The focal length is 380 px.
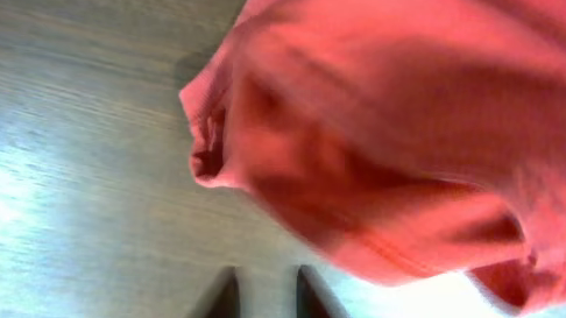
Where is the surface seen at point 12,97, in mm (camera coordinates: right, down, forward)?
(-150, -34, 203)

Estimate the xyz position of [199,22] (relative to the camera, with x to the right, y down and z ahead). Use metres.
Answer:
(-0.043, -0.070, 0.191)

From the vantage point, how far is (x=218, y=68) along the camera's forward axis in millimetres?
197

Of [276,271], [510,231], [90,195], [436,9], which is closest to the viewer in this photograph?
[436,9]

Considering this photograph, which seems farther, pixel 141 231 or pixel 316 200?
pixel 141 231

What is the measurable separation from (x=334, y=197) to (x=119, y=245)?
144 mm

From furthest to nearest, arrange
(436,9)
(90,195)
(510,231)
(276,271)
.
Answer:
1. (276,271)
2. (90,195)
3. (510,231)
4. (436,9)

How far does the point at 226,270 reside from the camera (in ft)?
0.820

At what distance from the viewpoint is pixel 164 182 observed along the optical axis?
0.224 meters

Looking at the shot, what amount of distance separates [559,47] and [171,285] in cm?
26.1

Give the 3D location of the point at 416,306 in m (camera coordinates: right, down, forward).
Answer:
(0.091, 0.101, 0.263)

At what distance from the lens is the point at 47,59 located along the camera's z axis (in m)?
0.196

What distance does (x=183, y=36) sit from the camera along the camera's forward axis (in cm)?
19.3

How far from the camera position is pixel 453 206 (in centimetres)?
19.5

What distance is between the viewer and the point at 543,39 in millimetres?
181

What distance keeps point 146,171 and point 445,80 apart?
0.562 feet

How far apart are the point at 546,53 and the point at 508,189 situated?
69mm

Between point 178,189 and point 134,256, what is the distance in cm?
6.0

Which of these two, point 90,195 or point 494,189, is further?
point 90,195

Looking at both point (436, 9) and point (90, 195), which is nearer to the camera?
point (436, 9)

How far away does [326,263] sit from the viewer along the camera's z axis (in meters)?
0.248

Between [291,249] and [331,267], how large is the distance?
0.029 meters

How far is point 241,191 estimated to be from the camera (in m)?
0.228
